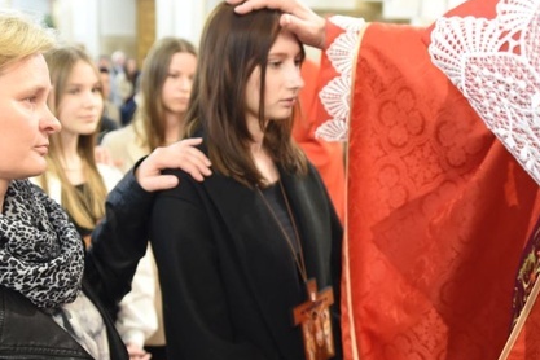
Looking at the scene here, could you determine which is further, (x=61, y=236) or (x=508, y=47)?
(x=61, y=236)

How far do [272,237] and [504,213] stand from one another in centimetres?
59

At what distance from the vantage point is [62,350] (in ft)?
3.68

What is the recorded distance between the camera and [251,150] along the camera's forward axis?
1.62 meters

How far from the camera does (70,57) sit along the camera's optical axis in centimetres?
234

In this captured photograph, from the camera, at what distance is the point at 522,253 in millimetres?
1058

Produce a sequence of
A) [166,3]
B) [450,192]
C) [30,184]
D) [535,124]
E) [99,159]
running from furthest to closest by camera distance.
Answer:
[166,3] > [99,159] > [30,184] > [450,192] > [535,124]

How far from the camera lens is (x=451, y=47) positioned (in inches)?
29.8

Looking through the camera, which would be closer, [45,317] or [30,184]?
[45,317]

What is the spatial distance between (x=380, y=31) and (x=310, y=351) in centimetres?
81

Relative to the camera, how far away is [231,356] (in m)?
1.42

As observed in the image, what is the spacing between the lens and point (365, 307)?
119cm

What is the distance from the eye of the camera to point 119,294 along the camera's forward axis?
4.94 ft

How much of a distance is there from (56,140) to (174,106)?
0.80 m

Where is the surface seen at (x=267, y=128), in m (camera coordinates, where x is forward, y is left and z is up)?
(1.68, 0.01, 0.14)

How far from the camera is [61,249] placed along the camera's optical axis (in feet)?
4.04

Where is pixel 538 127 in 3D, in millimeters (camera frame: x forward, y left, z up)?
(682, -308, 60)

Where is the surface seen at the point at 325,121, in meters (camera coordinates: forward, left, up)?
(1.21, -0.11, 0.12)

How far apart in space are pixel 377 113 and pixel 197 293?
616mm

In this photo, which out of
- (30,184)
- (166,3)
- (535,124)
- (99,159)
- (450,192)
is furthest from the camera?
(166,3)

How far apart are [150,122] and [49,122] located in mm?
1827

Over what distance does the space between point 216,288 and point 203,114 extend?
0.45 m
